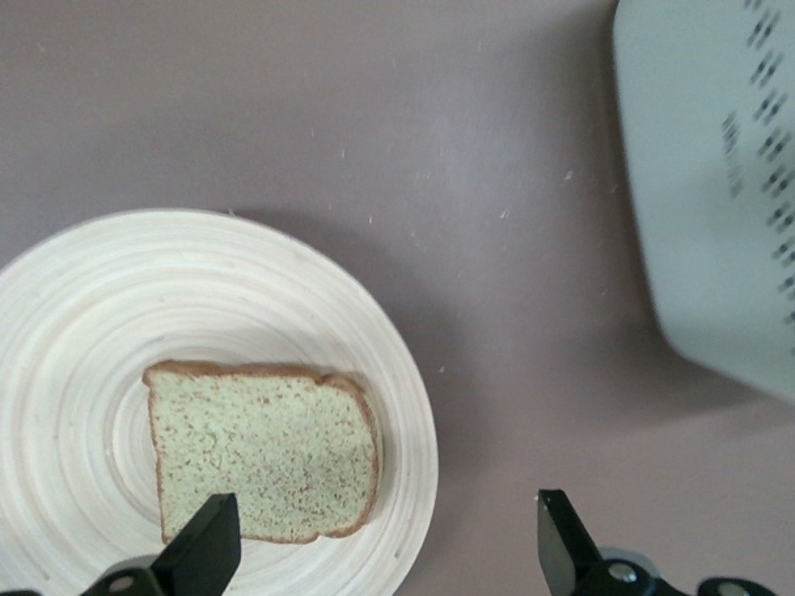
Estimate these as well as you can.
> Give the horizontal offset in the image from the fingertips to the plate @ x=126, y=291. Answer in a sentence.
Laterally, the plate lies away from the gripper tips by 0.163 metres to the left.
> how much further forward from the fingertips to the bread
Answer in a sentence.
Counting only the direction the gripper points, the bread is ahead of the jaw tips by 0.141 metres.
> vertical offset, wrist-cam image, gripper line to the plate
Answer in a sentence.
According to the wrist camera, the plate sits relative to the claw's center line at 0.059 metres up.
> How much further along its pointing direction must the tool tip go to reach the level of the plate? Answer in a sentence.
The plate lies ahead of the gripper tips, along the gripper axis, by 0.143 metres.
